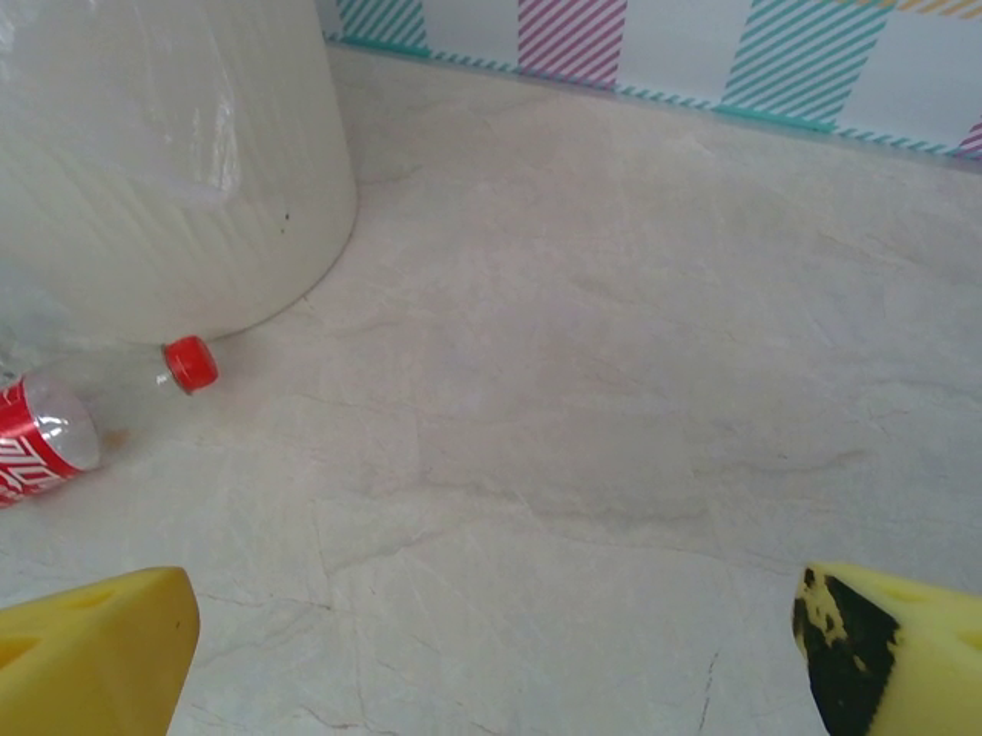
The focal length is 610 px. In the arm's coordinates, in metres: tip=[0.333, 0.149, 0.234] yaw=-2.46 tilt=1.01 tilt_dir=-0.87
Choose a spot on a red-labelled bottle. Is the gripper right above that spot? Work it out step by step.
Red-labelled bottle: pixel (77, 410)
Going straight down, the gripper lands at: (506, 692)
Error right in the picture ≈ -0.238 m
Error up in the picture ≈ 0.139 m
Picture right, in the arm's axes = (cos(yaw), sin(yaw)) = (cos(-2.46), sin(-2.46)) = (-0.777, -0.630)
Picture up, in the arm's axes = (-sin(yaw), cos(yaw)) = (0.630, -0.777)
Move = error right × picture right + error up × picture up = -0.238 × (-0.777, -0.630) + 0.139 × (0.630, -0.777) = (0.272, 0.042) m
Target = tip + move = (0.333, 0.149) + (0.272, 0.042) = (0.605, 0.191) m
Length of the move = √(0.272² + 0.042²) = 0.275 m
Lined up (within 0.02 m)? 0.275 ≥ 0.02, so no
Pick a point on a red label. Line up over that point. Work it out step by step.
Red label: pixel (32, 468)
Going straight down, the gripper lands at: (506, 692)
Error right in the picture ≈ -0.239 m
Error up in the picture ≈ 0.099 m
Picture right, in the arm's axes = (cos(yaw), sin(yaw)) = (cos(-2.46), sin(-2.46)) = (-0.777, -0.630)
Picture up, in the arm's axes = (-sin(yaw), cos(yaw)) = (0.630, -0.777)
Move = error right × picture right + error up × picture up = -0.239 × (-0.777, -0.630) + 0.099 × (0.630, -0.777) = (0.248, 0.074) m
Target = tip + move = (0.333, 0.149) + (0.248, 0.074) = (0.581, 0.223) m
Length of the move = √(0.248² + 0.074²) = 0.259 m
Lined up already (within 0.02 m)? 0.259 ≥ 0.02, so no
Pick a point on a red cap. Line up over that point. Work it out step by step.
Red cap: pixel (189, 359)
Going straight down, the gripper lands at: (506, 692)
Error right in the picture ≈ -0.171 m
Error up in the picture ≈ 0.161 m
Picture right, in the arm's axes = (cos(yaw), sin(yaw)) = (cos(-2.46), sin(-2.46)) = (-0.777, -0.630)
Picture up, in the arm's axes = (-sin(yaw), cos(yaw)) = (0.630, -0.777)
Move = error right × picture right + error up × picture up = -0.171 × (-0.777, -0.630) + 0.161 × (0.630, -0.777) = (0.234, -0.017) m
Target = tip + move = (0.333, 0.149) + (0.234, -0.017) = (0.567, 0.132) m
Length of the move = √(0.234² + (-0.017)²) = 0.235 m
Lined up already (within 0.02 m)? 0.235 ≥ 0.02, so no
